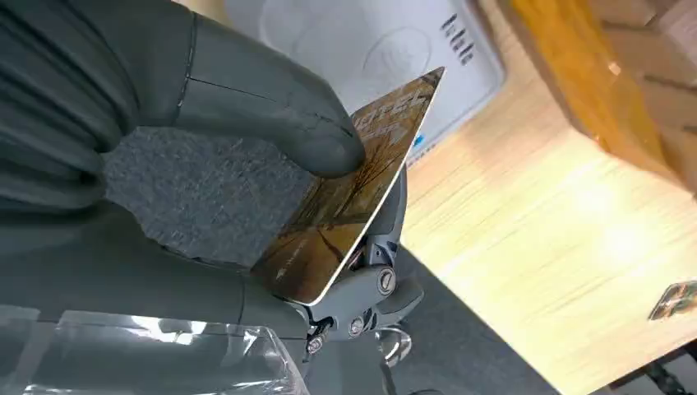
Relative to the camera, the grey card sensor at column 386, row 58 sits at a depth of 0.162 m.
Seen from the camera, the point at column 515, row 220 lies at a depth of 0.274 m.
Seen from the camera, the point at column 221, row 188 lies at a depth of 1.065 m.
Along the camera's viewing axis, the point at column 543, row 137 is 0.238 m out.
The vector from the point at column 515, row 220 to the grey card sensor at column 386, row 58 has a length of 0.178 m.
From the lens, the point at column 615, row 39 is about 0.128 m away.
